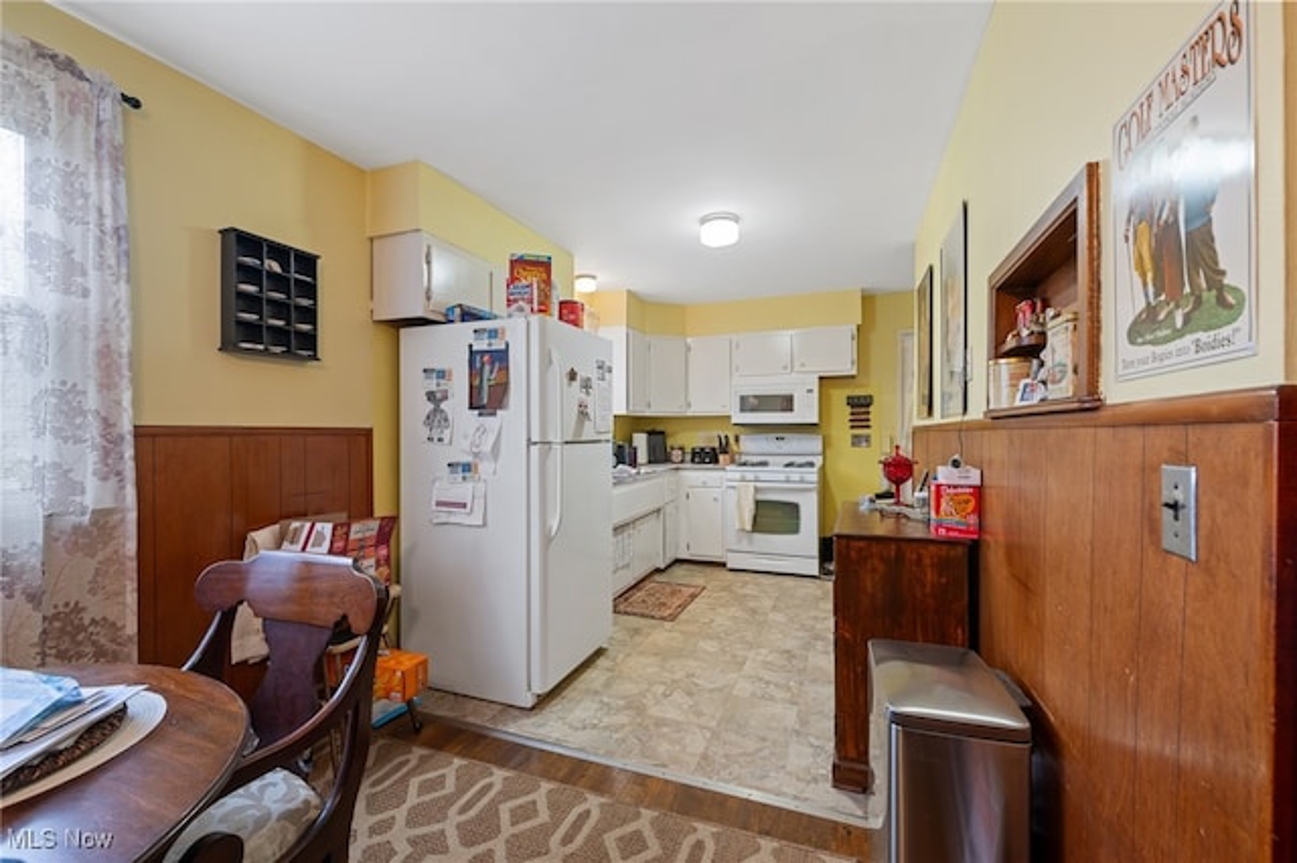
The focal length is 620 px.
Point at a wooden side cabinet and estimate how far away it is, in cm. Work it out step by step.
Position in the image: (888, 608)
Edge pixels: (835, 787), (919, 521)
Span in the image = sqrt((919 - 835)**2 + (787 - 521)**2) = 279 px
Physical span ~ 77.3 cm
Distance = focal length * physical span / span in the image = 620 * 77.3 / 279 = 171.8 cm
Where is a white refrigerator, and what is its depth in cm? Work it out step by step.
Position in the image: (505, 503)
Edge pixels: (505, 321), (505, 701)
Span in the image = 701 - 321 = 380 px
Physical span ~ 142.6 cm
Distance = focal length * physical span / span in the image = 620 * 142.6 / 380 = 232.7 cm
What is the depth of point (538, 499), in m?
2.229
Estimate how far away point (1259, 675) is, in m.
0.757
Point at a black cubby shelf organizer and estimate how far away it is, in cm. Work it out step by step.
Position in the image: (268, 298)
Edge pixels: (236, 227), (292, 359)
Span in the image = sqrt((292 - 236)**2 + (359 - 227)**2) = 143 px
Physical span ~ 46.3 cm
Distance = focal length * physical span / span in the image = 620 * 46.3 / 143 = 200.7 cm
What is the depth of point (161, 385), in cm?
176.0
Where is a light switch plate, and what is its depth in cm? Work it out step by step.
Position in the image: (1180, 509)
Edge pixels: (1178, 464), (1182, 556)
Span in the image = sqrt((1182 - 1178)**2 + (556 - 464)**2) = 92 px
Physical span ~ 12.7 cm
Distance = focal length * physical span / span in the image = 620 * 12.7 / 92 = 85.6 cm
